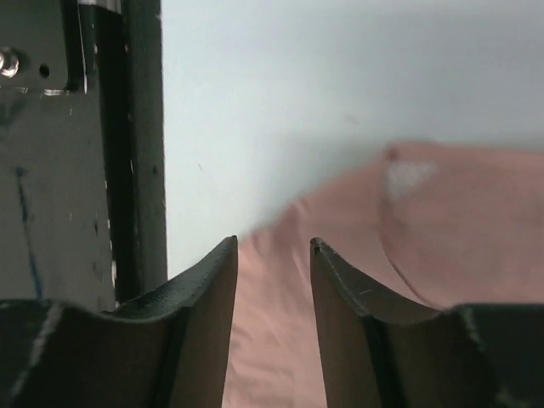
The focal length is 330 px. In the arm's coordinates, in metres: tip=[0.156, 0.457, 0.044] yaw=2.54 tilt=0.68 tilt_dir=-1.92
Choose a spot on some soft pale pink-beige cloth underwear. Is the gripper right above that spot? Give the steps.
Soft pale pink-beige cloth underwear: at (440, 223)
Where the gripper would land: (284, 226)
Offset right in the picture ≈ 0.077 m
Offset up in the picture ≈ 0.007 m
Picture right, in the arm's axes = (cos(yaw), sin(yaw)) = (cos(2.54), sin(2.54)) = (-0.824, 0.566)
Picture up, in the arm's axes = (-sin(yaw), cos(yaw)) = (-0.566, -0.824)
Move = offset right · picture right + offset up · picture up = 0.077 · (-0.824, 0.566) + 0.007 · (-0.566, -0.824) = (-0.067, 0.038) m
New position = tip + move = (0.156, 0.457) + (-0.067, 0.038) = (0.089, 0.495) m
Distance to move = √((-0.067)² + 0.038²) = 0.077 m
Lined up (within 0.02 m)? 0.077 ≥ 0.02, so no
